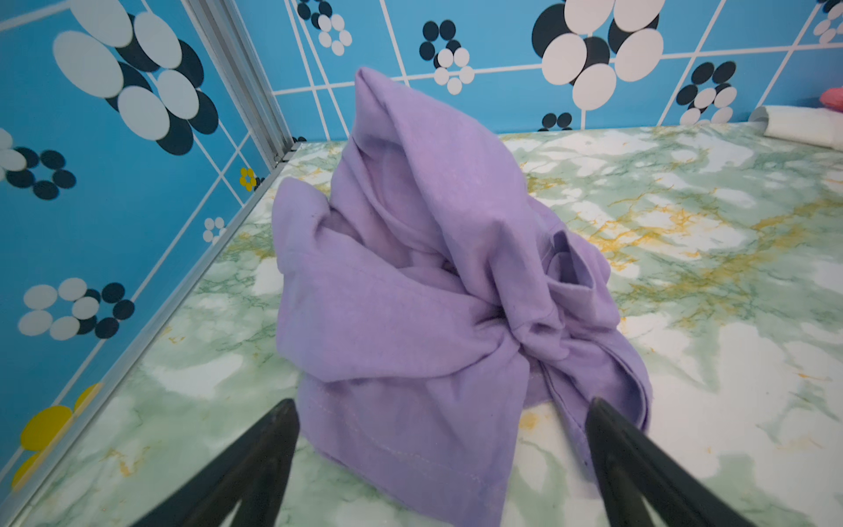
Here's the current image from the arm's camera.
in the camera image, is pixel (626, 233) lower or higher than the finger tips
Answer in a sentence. Pixel (626, 233) is higher in the camera image.
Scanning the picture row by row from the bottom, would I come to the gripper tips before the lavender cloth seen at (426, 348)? Yes.
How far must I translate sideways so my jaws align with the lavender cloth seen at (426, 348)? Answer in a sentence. Measured sideways from the fingers, the position of the lavender cloth is 0.4 cm to the left.
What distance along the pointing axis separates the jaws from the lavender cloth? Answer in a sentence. The gripper's remaining advance to be level with the lavender cloth is 4.8 cm.
